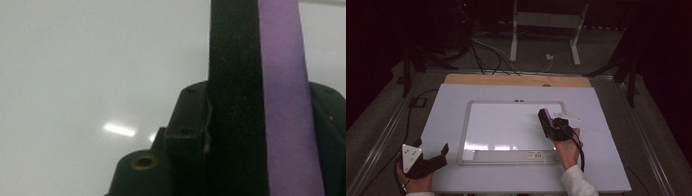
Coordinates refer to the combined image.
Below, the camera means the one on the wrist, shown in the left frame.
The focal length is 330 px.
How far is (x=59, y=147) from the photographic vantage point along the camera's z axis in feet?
0.692

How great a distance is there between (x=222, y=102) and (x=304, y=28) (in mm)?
156

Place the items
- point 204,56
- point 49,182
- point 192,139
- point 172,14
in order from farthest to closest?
point 172,14 > point 204,56 > point 49,182 > point 192,139

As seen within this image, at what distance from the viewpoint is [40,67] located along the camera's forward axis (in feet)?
0.838

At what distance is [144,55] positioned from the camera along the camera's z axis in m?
0.238

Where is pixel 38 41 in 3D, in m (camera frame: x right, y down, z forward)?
(-0.102, -0.044, 0.273)

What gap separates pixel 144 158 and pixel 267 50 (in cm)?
4.9

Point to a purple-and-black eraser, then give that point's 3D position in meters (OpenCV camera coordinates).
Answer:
(266, 116), at (0.025, 0.005, 0.087)

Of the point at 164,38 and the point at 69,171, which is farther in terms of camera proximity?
the point at 164,38

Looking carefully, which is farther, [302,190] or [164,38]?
[164,38]

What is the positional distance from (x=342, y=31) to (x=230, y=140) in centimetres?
16.8

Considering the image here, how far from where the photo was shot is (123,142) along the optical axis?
7.97 inches

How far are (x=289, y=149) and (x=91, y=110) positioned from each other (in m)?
0.162

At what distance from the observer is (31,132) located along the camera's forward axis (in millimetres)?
223

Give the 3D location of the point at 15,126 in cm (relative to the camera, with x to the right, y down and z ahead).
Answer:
(-10.0, 1.8, 22.9)

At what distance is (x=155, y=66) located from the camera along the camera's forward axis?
0.230 meters

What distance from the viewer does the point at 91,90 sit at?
231mm

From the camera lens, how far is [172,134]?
0.076 metres
